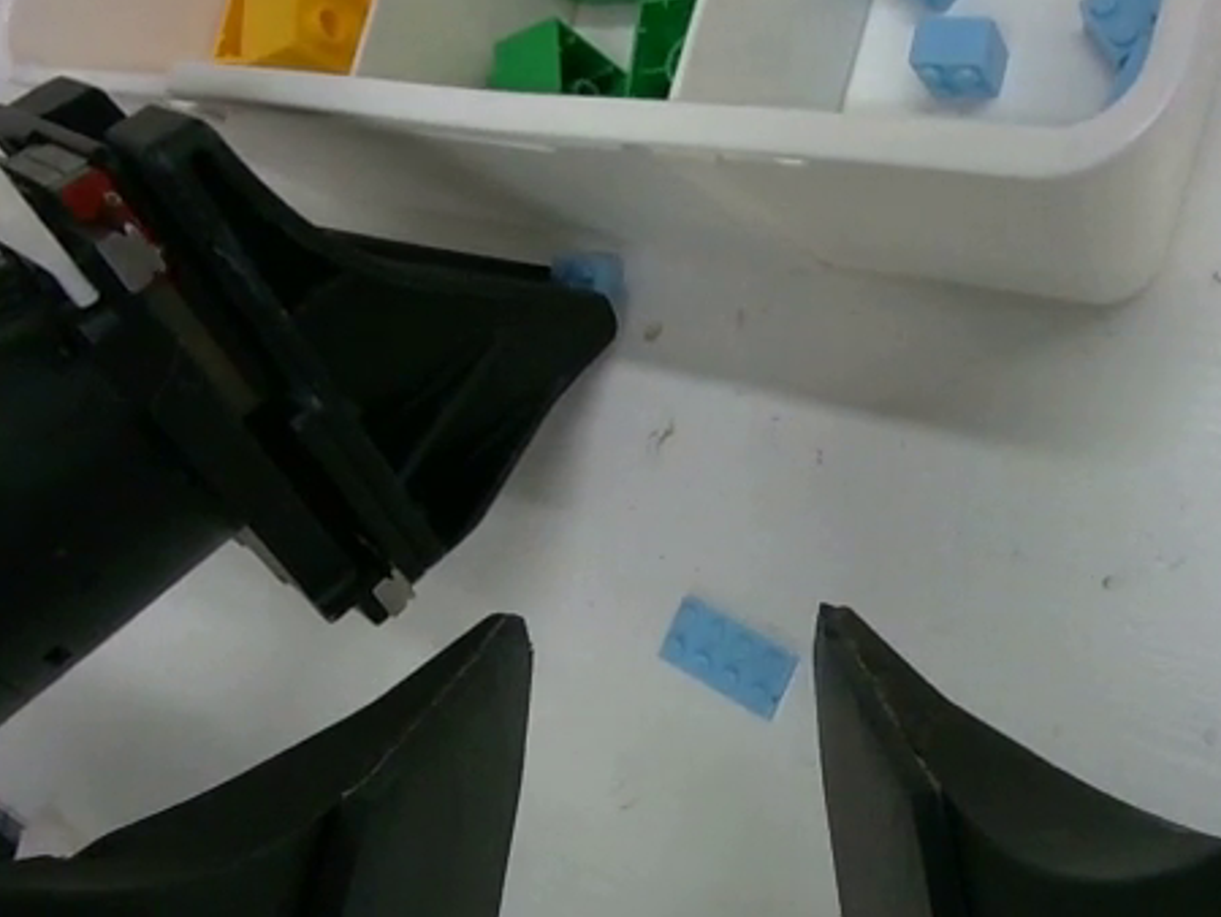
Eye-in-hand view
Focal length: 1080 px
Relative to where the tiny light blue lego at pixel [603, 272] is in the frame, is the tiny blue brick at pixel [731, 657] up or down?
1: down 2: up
1
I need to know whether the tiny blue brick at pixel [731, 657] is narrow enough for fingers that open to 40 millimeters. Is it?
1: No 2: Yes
2
